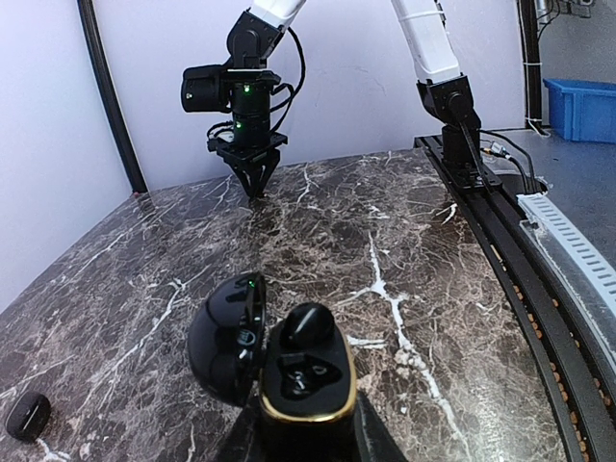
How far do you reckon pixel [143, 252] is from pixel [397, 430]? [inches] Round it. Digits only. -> 17
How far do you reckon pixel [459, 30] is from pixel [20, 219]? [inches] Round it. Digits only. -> 38
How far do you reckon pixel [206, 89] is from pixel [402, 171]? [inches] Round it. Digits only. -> 13
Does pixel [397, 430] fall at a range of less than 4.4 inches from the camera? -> No
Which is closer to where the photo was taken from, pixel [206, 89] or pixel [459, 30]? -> pixel [206, 89]
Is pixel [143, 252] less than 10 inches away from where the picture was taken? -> No
